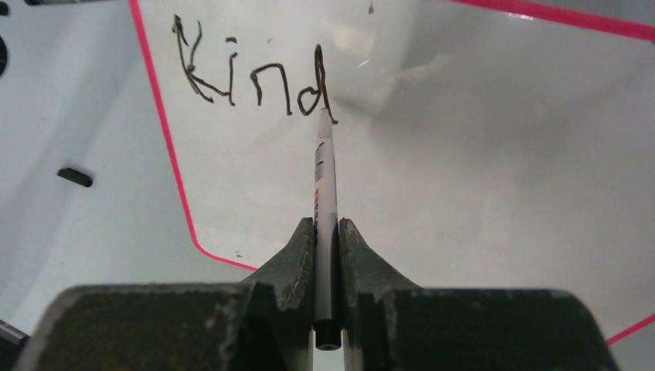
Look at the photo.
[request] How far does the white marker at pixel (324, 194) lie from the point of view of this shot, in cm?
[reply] 15 cm.
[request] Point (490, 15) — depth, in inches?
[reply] 6 in.
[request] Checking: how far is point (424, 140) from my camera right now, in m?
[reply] 0.21 m.
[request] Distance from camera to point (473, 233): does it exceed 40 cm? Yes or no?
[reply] No.
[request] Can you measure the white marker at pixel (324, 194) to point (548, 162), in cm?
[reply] 15 cm.
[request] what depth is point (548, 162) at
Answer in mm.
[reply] 203 mm.
